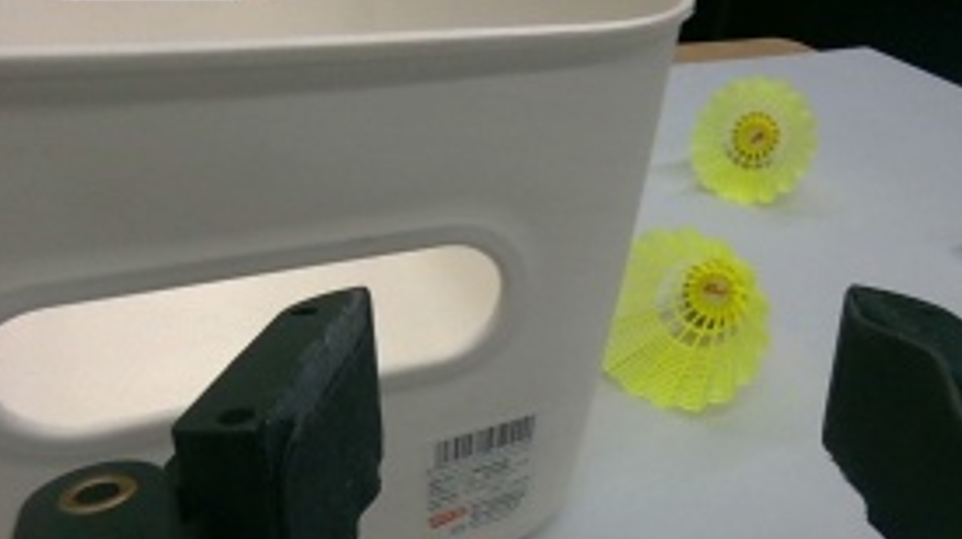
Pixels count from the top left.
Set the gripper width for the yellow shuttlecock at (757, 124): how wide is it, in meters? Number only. 0.065
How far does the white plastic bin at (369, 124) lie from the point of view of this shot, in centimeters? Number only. 11.2
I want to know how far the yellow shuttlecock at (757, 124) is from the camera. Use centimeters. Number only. 41.1
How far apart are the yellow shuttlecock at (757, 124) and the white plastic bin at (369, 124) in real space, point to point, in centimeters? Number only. 34.4
